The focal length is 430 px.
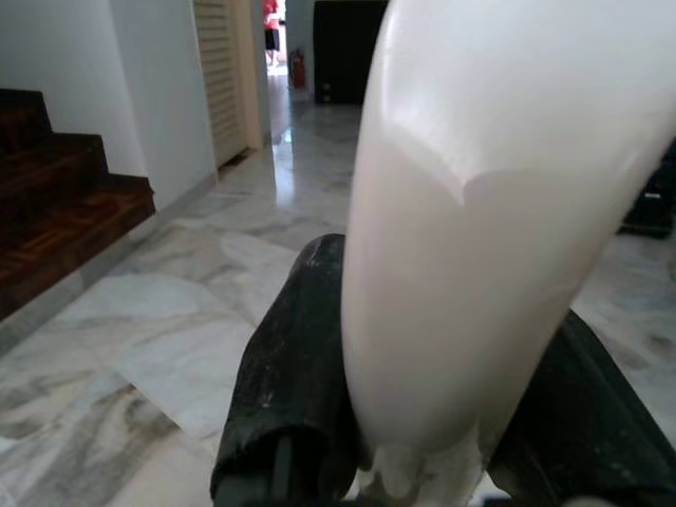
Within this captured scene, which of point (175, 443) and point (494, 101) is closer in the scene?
point (494, 101)

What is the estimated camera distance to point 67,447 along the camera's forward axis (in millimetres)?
921

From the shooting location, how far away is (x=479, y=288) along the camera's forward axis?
0.062 m

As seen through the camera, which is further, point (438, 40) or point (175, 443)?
point (175, 443)

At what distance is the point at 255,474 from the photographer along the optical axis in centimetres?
6.8

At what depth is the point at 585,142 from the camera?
0.176 ft

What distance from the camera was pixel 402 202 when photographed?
0.200 ft

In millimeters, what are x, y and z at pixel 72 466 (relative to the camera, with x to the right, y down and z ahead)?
(-541, 447, 885)

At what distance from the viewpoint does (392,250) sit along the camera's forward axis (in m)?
0.064

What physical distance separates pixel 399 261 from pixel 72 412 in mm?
1179

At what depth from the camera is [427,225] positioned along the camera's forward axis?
6.1 cm

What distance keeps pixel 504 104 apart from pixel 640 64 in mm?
14

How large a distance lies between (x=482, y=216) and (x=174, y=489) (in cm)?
97.2

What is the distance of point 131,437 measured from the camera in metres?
0.936

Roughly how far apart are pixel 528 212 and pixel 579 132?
0.012m

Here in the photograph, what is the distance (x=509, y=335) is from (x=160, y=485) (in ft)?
3.211

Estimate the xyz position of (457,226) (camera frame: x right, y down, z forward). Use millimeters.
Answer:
(17, -3, 59)

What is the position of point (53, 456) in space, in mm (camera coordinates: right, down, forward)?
(-591, 435, 903)

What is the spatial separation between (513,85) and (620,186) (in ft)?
0.066

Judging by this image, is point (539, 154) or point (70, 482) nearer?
point (539, 154)

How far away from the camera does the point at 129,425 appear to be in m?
0.965
